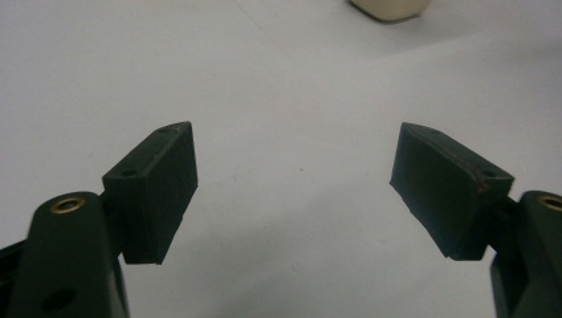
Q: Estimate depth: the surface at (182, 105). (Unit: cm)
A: Approx. 21.1 centimeters
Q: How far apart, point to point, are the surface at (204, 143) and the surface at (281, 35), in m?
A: Approx. 0.158 meters
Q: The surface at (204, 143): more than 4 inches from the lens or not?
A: Yes
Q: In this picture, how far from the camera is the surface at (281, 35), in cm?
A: Approx. 28.7 centimeters
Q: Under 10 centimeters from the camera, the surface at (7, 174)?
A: No
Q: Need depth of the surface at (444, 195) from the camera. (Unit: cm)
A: Approx. 8.7 centimeters
